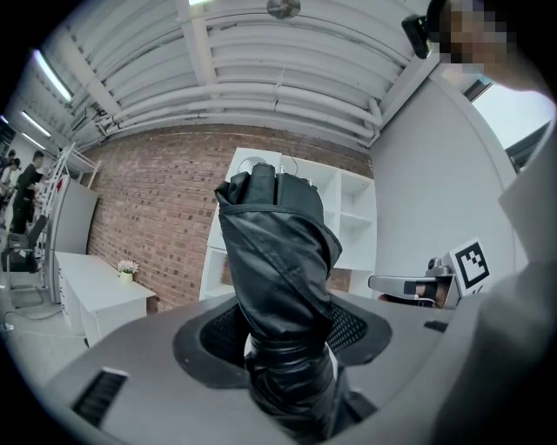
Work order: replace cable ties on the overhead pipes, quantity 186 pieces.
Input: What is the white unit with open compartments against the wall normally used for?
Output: It is normally used for storing or displaying things.
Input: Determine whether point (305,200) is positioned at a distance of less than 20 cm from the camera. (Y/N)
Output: Y.
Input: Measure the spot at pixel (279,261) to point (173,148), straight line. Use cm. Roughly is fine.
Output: Somewhere around 173 cm.
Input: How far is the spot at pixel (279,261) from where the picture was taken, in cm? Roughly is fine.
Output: About 8 cm from the camera.
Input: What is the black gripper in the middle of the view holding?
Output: It doesn't appear to be holding anything.
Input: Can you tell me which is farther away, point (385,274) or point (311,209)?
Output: Point (385,274) is the farther one.
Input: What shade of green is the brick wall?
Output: It isn't green; it's reddish-brown.
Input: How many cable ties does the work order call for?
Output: The work order calls for 186 pieces.
